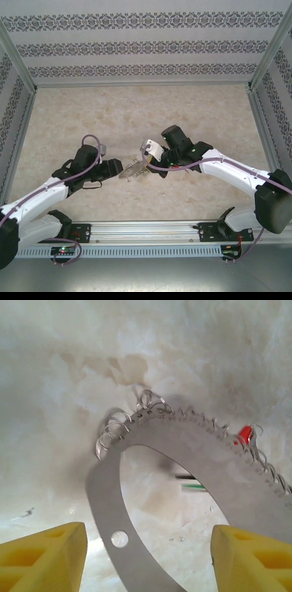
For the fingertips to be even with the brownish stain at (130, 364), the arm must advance 13.4 cm.
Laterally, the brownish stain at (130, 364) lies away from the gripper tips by 1.5 cm to the left.
